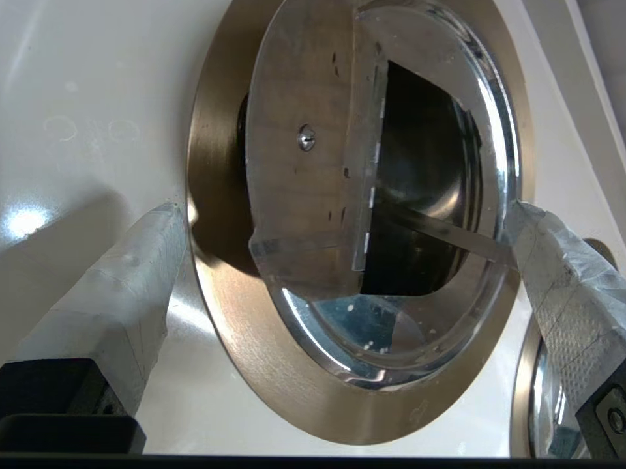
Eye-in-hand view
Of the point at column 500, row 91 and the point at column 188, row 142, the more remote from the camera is the point at column 500, row 91.
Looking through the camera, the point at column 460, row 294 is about 292 mm away.
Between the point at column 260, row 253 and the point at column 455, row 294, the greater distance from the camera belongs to the point at column 455, row 294.
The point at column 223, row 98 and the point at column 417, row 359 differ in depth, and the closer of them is the point at column 223, row 98.
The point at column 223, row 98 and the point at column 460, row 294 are 207 mm apart.
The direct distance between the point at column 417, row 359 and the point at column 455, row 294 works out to 53 mm.
